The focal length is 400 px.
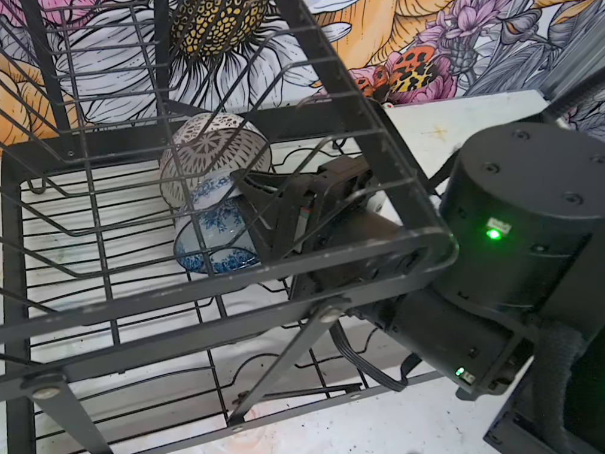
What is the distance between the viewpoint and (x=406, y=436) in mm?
382

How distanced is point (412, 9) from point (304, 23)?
351 mm

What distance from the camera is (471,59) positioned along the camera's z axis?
0.653m

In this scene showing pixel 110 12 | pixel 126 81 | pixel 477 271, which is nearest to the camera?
pixel 477 271

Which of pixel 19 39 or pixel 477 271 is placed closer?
pixel 477 271

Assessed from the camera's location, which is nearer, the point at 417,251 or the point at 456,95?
the point at 417,251

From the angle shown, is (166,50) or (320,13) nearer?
(166,50)

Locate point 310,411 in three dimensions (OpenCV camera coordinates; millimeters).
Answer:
(4, 152, 361)

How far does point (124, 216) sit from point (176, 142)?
0.332 feet

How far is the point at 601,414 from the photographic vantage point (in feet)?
0.622

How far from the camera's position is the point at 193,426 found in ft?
1.033

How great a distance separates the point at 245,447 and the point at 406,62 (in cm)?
49.1

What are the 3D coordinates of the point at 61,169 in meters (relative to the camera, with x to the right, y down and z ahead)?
(-0.255, -0.059, 0.385)

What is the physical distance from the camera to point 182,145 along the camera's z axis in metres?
0.348

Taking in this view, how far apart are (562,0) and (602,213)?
586 mm

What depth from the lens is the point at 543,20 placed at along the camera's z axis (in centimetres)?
65.1

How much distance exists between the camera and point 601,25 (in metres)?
0.697

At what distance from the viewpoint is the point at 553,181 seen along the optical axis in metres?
0.170

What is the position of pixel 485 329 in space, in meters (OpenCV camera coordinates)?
(0.076, 0.043, 0.201)

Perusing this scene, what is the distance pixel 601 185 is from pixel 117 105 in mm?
432

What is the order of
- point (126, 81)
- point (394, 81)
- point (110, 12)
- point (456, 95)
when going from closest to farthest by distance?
point (110, 12) → point (126, 81) → point (394, 81) → point (456, 95)

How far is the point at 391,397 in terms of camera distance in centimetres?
39.6

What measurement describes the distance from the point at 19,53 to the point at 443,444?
521 millimetres
